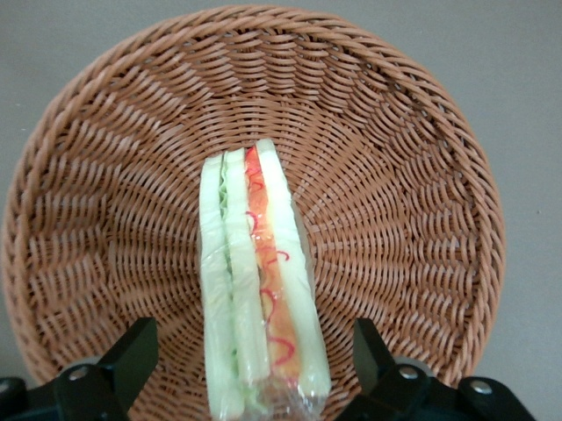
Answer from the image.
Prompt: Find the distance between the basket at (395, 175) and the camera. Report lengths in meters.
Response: About 0.238 m from the camera.

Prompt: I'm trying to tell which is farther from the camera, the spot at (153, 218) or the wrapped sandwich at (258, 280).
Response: The spot at (153, 218) lies farther out.

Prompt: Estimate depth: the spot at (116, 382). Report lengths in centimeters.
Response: 11.3 cm, roughly.

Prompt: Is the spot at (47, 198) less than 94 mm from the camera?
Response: no

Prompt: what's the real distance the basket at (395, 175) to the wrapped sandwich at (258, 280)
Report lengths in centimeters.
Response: ~13.7 cm

